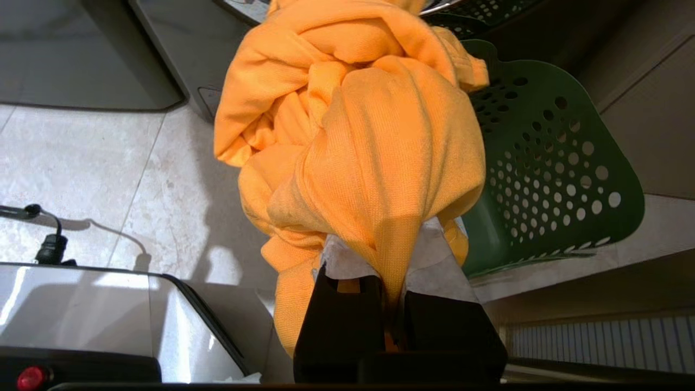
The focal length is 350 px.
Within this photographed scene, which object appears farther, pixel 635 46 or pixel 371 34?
pixel 635 46

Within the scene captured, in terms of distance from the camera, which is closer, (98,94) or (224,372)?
(224,372)

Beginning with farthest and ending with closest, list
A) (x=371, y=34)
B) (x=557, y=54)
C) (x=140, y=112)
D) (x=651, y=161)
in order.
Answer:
(x=140, y=112) > (x=651, y=161) > (x=557, y=54) > (x=371, y=34)

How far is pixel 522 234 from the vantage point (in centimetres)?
63.9

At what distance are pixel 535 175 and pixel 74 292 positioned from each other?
67.1 cm

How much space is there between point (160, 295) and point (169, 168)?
0.395 meters

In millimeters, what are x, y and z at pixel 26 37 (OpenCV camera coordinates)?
(-540, -262, 589)

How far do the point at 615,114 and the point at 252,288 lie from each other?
66.3 cm

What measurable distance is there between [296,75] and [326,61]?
17 millimetres

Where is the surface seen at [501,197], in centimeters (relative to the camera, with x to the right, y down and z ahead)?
(29.2, 0.6, 68.4)

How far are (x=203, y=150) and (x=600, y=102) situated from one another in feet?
2.383

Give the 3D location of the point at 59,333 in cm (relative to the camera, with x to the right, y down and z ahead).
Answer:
(-33.5, 16.0, 40.5)

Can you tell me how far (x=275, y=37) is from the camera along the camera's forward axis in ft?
0.607

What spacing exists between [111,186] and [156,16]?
38.3 centimetres

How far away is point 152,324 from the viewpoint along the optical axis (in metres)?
0.411

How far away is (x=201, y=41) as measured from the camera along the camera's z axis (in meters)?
0.532

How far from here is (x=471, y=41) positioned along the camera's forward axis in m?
0.437

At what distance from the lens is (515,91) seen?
1.747ft

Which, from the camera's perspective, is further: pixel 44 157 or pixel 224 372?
pixel 44 157

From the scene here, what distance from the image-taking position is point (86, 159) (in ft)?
2.425

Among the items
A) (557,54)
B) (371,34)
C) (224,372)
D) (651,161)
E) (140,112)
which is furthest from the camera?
(140,112)

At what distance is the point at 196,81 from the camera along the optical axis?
2.050 ft

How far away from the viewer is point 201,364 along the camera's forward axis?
40.5 centimetres
